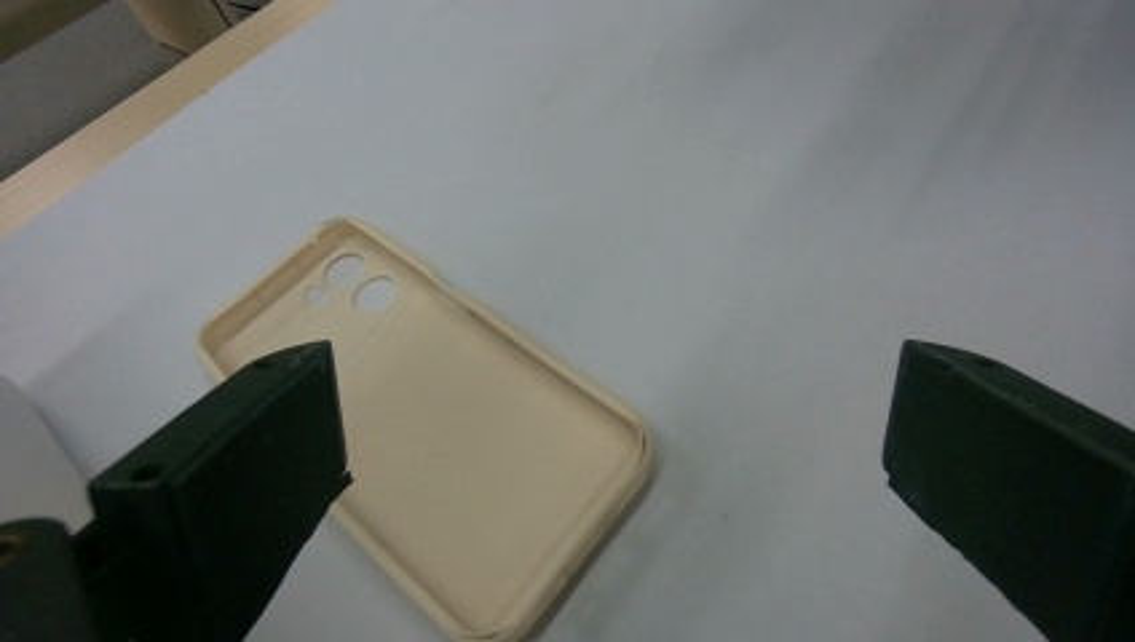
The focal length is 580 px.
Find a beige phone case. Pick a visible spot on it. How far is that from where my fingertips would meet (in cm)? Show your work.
Where the fingertips would meet: pixel (616, 360), depth: about 11.4 cm
Beige phone case: pixel (499, 453), depth: about 18.9 cm
Forward = object depth - fingertip depth = 18.9 - 11.4 = 7.5 cm
Right of the fingertips: about -3.2 cm
Down from the fingertips: about 3.5 cm
Total distance = sqrt(forward^2 + right^2 + down^2) = sqrt(7.5^2 + (-3.2)^2 + 3.5^2) = 8.9 cm
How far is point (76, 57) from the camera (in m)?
1.85
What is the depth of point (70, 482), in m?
0.20
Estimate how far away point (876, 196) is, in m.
0.23
